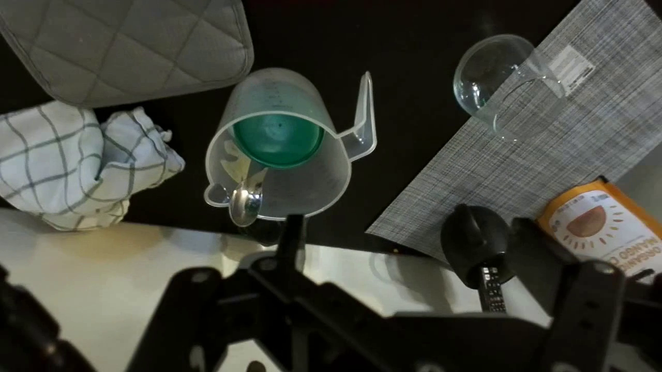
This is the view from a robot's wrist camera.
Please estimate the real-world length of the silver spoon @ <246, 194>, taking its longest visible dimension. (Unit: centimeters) around 5.2 cm
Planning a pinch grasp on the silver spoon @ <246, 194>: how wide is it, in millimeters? around 31 mm
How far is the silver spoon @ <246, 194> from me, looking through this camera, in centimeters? around 37.2 cm
